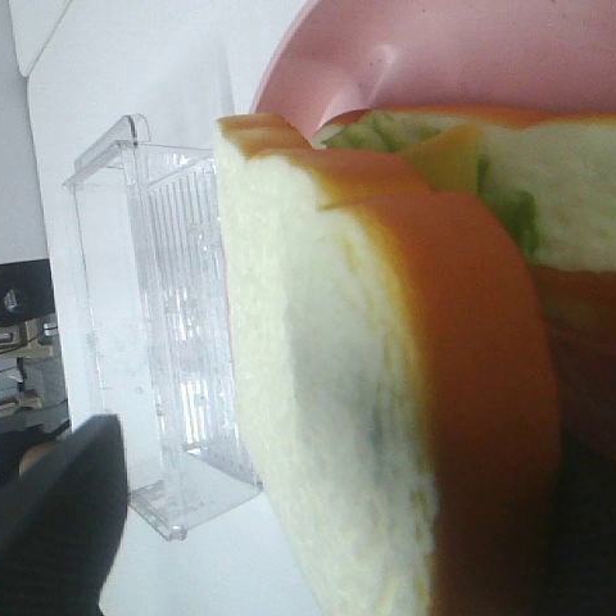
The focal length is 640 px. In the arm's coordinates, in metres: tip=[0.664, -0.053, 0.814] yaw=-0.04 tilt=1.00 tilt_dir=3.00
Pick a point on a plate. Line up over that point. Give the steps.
Plate: at (349, 54)
Spot straight below the gripper: (331, 438)
Offset right in the image ~ -0.074 m (as if seen from straight overhead; perspective puts the point's pixel right of the landing spot)
Offset up in the image ~ 0.077 m
Image right, in the arm's axes = (cos(yaw), sin(yaw)) = (cos(-0.04), sin(-0.04)) = (0.999, -0.040)
Image up, in the arm's axes = (-sin(yaw), cos(yaw)) = (0.040, 0.999)
Move = offset right * image right + offset up * image up = -0.074 * (0.999, -0.040) + 0.077 * (0.040, 0.999) = (-0.071, 0.080) m
New position = tip + move = (0.664, -0.053) + (-0.071, 0.080) = (0.593, 0.027) m
Length of the move = sqrt((-0.071)**2 + 0.080**2) = 0.107 m
Lined up before moving (within 0.02 m)? 0.107 >= 0.02, so no
